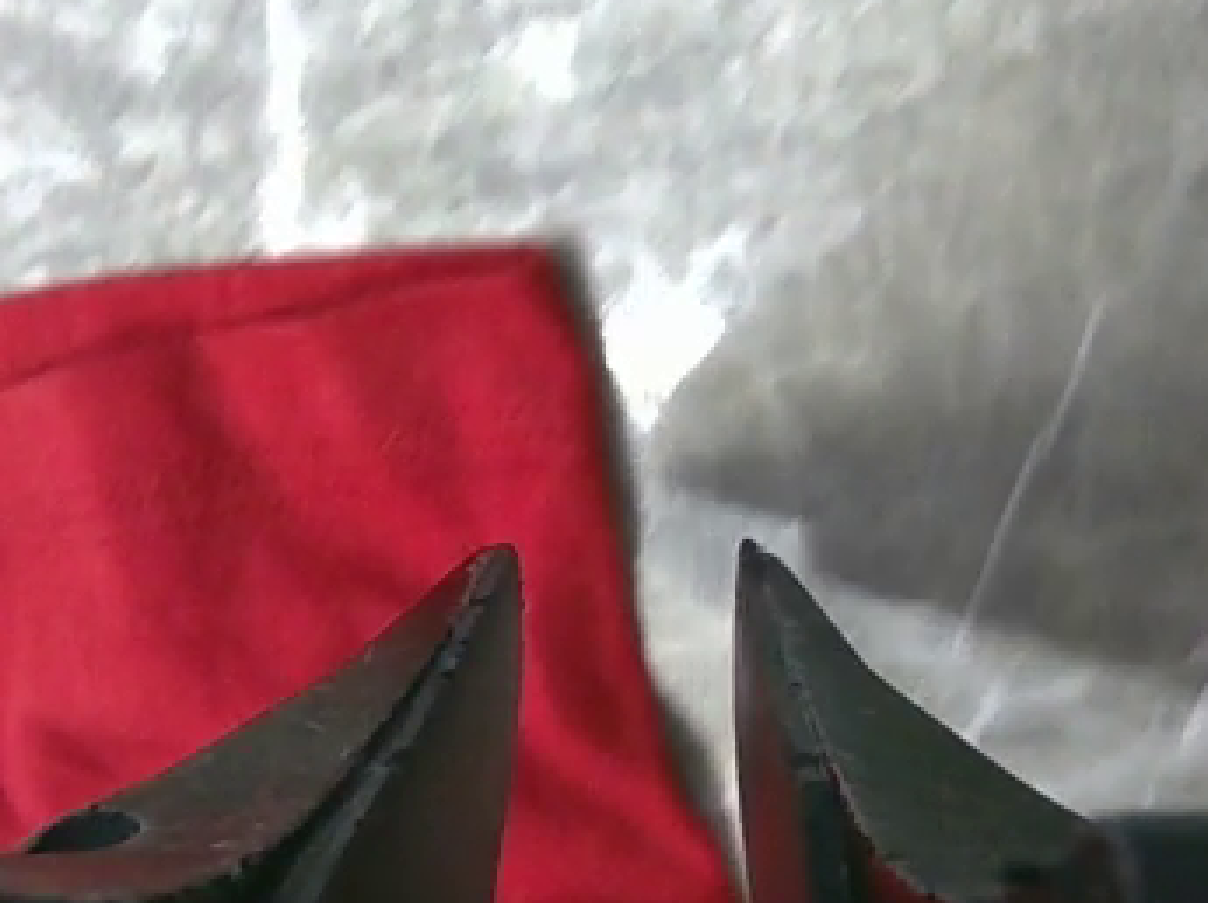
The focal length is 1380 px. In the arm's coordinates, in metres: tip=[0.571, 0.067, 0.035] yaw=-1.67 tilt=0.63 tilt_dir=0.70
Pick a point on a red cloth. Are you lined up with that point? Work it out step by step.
Red cloth: at (96, 512)
Spot straight below the gripper: (682, 522)
Offset right in the picture ≈ -0.093 m
Offset up in the picture ≈ -0.019 m
Picture right, in the arm's axes = (cos(yaw), sin(yaw)) = (cos(-1.67), sin(-1.67)) = (-0.099, -0.995)
Picture up, in the arm's axes = (-sin(yaw), cos(yaw)) = (0.995, -0.099)
Move = offset right × picture right + offset up × picture up = -0.093 × (-0.099, -0.995) + (-0.019) × (0.995, -0.099) = (-0.010, 0.094) m
New position = tip + move = (0.571, 0.067) + (-0.010, 0.094) = (0.561, 0.161) m
Distance to move = √((-0.010)² + 0.094²) = 0.095 m
Lined up (within 0.02 m)? 0.095 ≥ 0.02, so no
